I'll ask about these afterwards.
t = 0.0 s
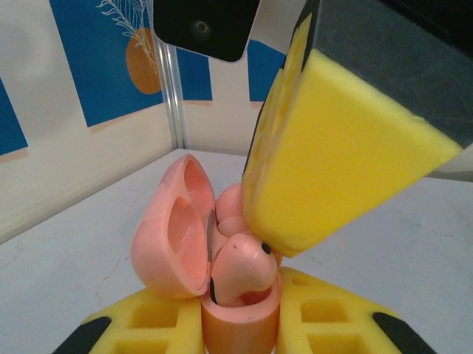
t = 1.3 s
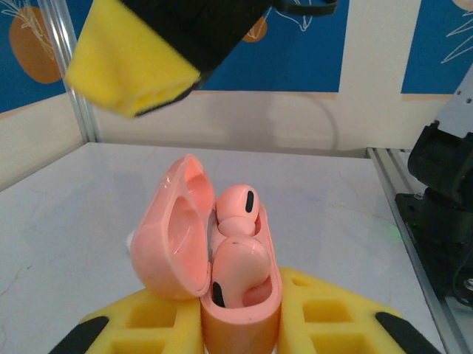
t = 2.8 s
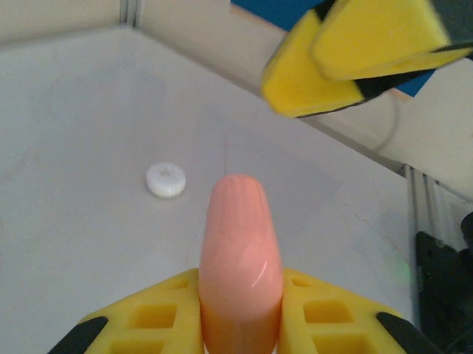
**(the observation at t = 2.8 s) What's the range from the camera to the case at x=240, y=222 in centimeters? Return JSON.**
{"answer_cm": 7.8}

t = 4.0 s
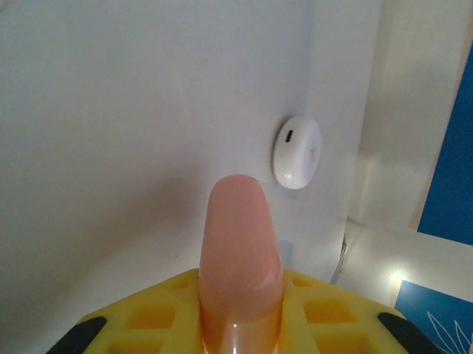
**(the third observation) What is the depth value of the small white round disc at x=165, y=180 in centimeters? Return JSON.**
{"answer_cm": 35.0}

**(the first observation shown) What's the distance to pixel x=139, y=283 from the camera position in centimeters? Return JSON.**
{"answer_cm": 36.7}

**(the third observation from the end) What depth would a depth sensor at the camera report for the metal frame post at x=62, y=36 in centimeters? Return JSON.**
{"answer_cm": 69.3}

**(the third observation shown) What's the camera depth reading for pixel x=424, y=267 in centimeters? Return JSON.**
{"answer_cm": 40.6}

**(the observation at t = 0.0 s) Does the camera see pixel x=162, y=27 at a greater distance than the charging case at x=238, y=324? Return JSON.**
{"answer": true}

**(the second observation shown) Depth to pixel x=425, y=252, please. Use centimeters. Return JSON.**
{"answer_cm": 36.1}

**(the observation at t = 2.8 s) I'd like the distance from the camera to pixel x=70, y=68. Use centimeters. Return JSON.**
{"answer_cm": 48.1}

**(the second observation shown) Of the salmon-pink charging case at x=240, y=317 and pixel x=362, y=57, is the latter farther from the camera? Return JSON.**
{"answer": true}

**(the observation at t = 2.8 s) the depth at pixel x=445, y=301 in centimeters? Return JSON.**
{"answer_cm": 36.2}

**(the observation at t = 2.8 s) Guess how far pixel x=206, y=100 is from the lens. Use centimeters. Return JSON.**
{"answer_cm": 54.8}

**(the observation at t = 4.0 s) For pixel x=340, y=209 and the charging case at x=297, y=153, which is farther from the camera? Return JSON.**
{"answer": "pixel x=340, y=209"}

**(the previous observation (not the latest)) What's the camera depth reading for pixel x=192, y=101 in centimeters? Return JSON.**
{"answer_cm": 53.0}

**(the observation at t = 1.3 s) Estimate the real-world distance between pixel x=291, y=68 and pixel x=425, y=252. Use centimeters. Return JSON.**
{"answer_cm": 44.1}

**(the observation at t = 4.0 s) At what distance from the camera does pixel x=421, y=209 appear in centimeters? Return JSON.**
{"answer_cm": 54.9}

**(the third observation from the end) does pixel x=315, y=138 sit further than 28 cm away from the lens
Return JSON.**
{"answer": true}

